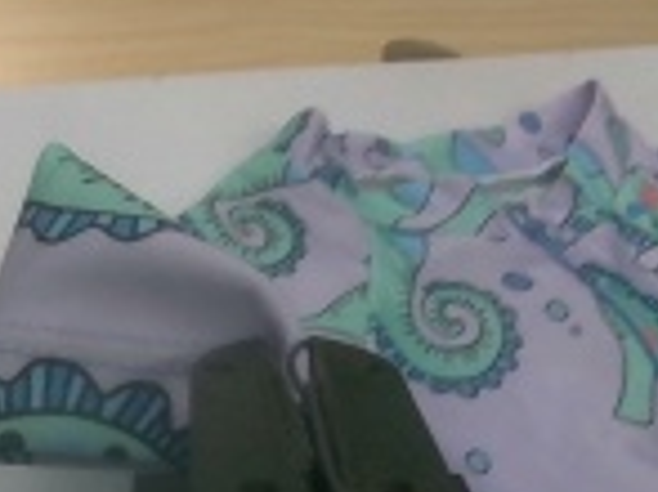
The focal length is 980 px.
depth of point (275, 136)
(in cm) Reply in plain English.

From the viewpoint of this photo, point (275, 136) is 30.8 cm away.

Is point (485, 105) more in the foreground than point (409, 310)?

no

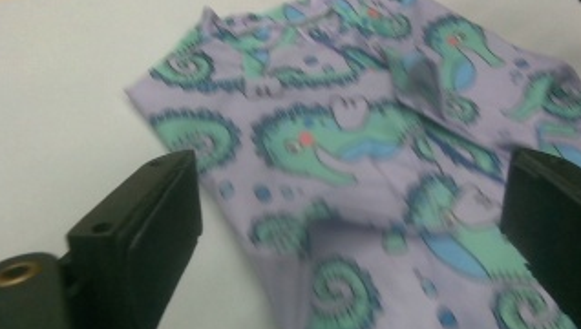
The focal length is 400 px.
depth of point (452, 289)
(in cm) Reply in plain English.

From the viewpoint of this photo, point (452, 289) is 17.1 cm away.

Is point (256, 128) more in the foreground than point (517, 267)?

no

